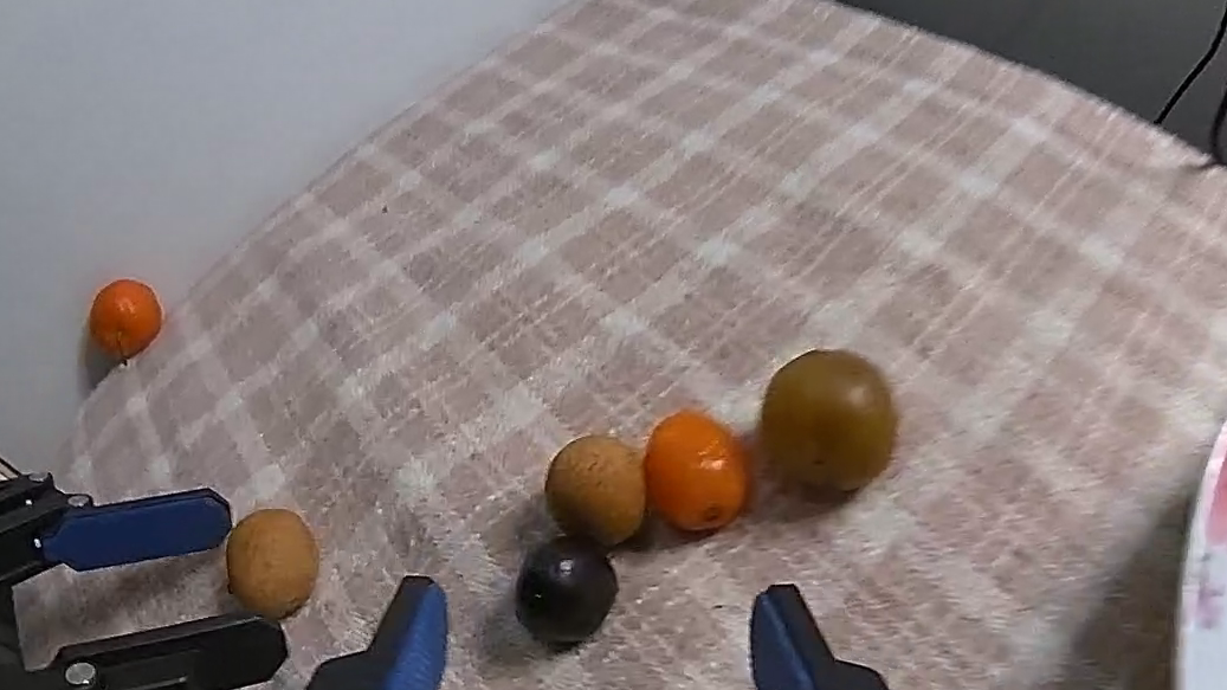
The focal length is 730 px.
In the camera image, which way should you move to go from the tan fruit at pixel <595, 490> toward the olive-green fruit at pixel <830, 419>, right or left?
right

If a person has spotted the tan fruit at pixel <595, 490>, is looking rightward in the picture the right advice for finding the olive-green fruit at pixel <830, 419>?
yes

